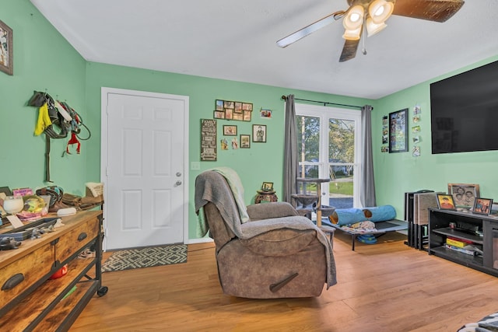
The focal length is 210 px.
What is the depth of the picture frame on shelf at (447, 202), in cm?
248.2
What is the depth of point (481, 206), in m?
2.17
